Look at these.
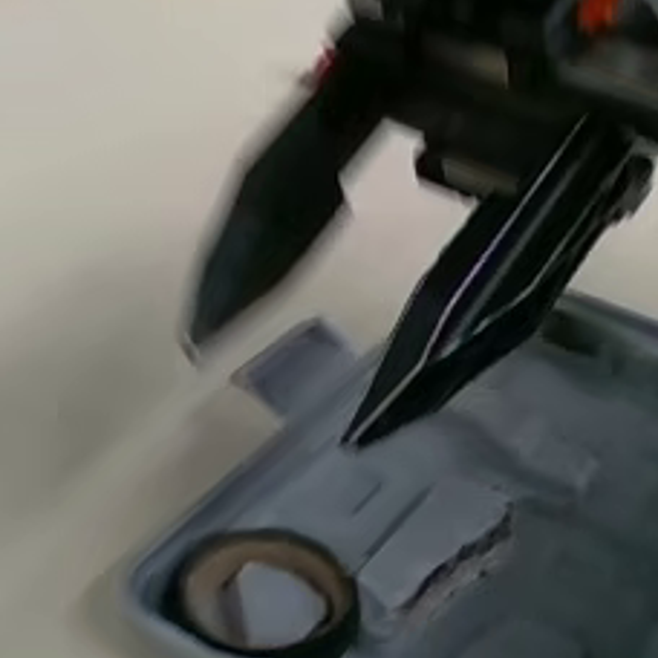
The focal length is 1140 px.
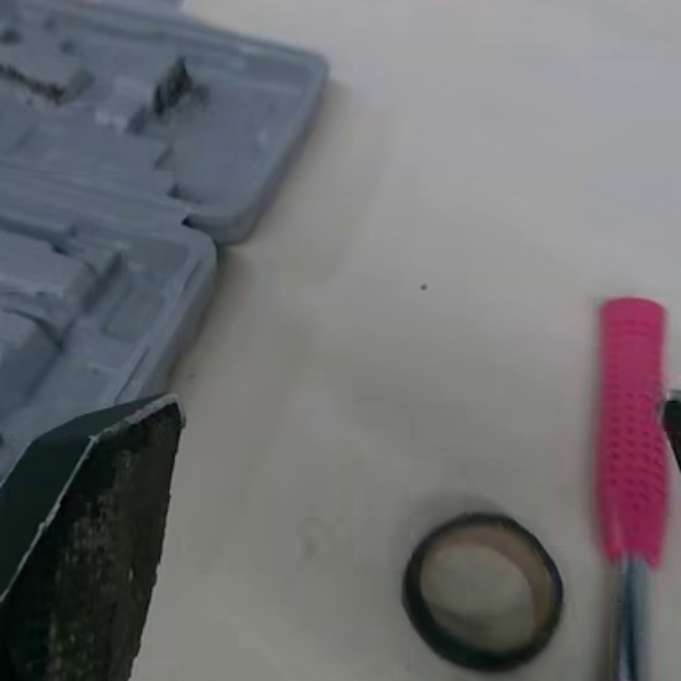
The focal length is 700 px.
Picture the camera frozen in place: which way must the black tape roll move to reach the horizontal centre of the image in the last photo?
Left.

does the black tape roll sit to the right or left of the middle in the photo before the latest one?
Left.

